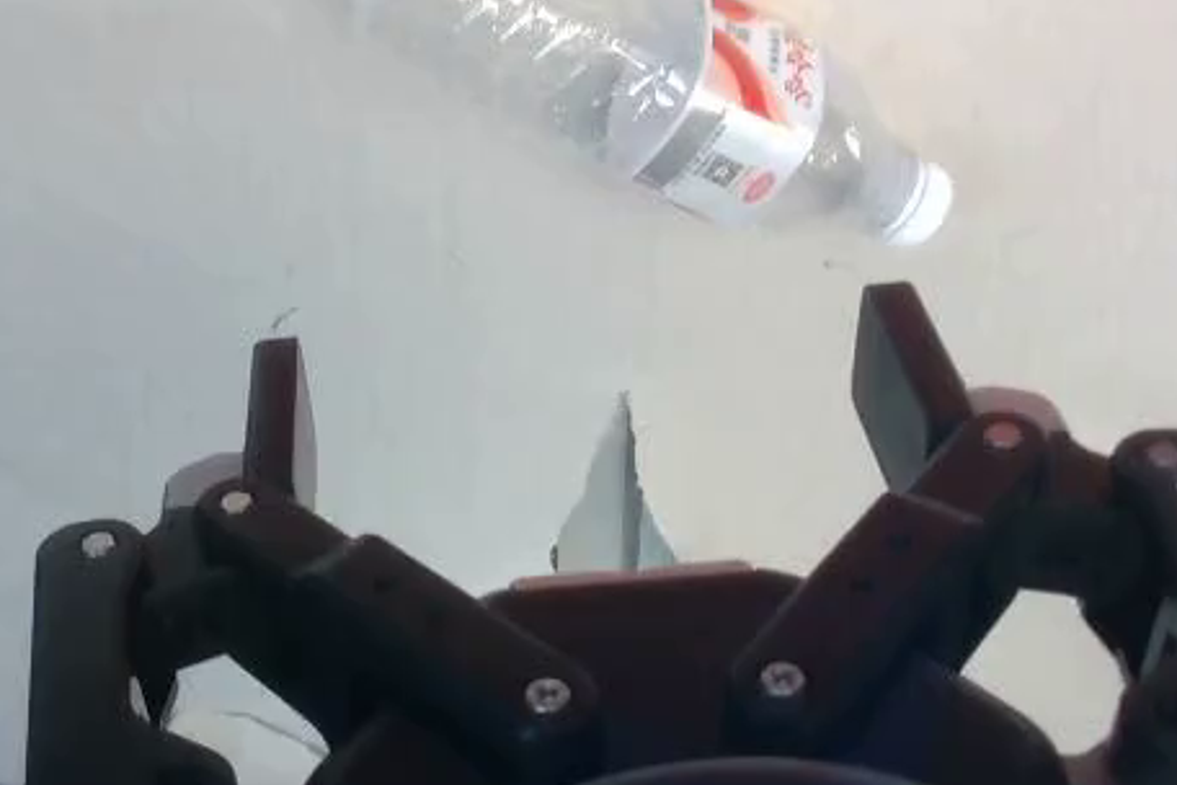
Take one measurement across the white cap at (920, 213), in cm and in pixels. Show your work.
Actual size ≈ 2.8 cm
Opposite edges: (905, 243), (944, 171)
Apparent size = √((944 - 905)² + (243 - 171)²) = 82 px
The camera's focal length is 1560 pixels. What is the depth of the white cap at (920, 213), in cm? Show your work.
Distance = focal length · actual size / apparent size = 1560 · 2.8 / 82 = 53.3 cm
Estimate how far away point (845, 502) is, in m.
0.747
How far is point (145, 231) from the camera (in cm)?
63.9
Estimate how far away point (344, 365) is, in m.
0.689
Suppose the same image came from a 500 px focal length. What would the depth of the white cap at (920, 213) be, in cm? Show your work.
Distance = focal length · actual size / apparent size = 500 · 2.8 / 82 = 17.1 cm
